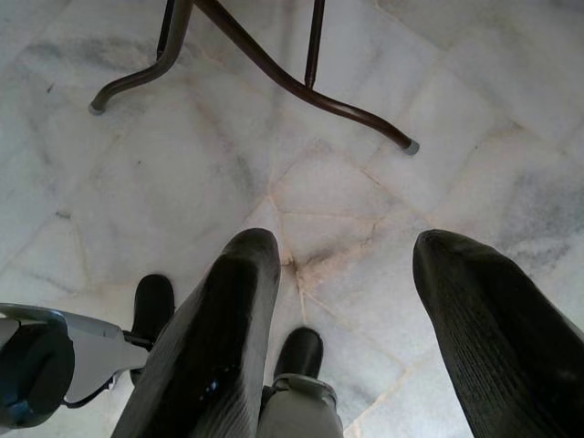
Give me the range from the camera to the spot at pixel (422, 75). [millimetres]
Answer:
712 millimetres or so.
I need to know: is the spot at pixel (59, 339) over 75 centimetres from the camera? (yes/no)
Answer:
No.
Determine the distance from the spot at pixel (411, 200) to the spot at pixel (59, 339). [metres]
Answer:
0.564 metres or so.
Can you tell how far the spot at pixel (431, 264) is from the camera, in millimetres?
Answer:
It's about 88 millimetres away.
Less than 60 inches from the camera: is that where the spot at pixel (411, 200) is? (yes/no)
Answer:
Yes.
